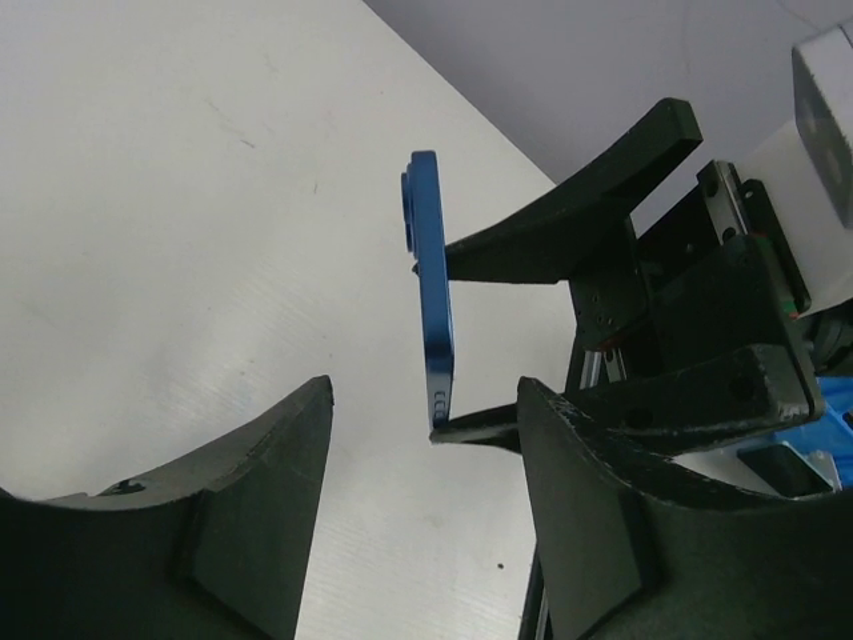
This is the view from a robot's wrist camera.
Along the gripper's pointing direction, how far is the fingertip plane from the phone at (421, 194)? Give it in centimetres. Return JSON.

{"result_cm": 4.2}

